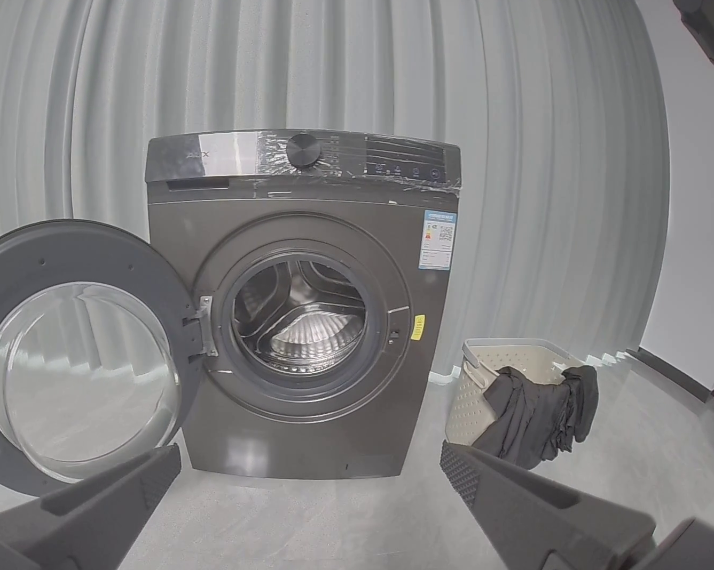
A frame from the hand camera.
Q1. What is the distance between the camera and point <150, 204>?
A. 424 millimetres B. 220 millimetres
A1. A.

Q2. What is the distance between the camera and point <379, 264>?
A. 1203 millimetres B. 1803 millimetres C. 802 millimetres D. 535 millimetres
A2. D.

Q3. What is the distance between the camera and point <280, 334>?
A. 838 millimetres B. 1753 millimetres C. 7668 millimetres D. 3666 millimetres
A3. A.

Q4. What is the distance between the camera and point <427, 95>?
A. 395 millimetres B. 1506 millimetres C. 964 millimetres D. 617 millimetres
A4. C.

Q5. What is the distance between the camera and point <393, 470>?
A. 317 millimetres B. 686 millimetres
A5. B.

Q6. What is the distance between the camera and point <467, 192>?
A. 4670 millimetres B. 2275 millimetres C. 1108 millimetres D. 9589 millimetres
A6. C.

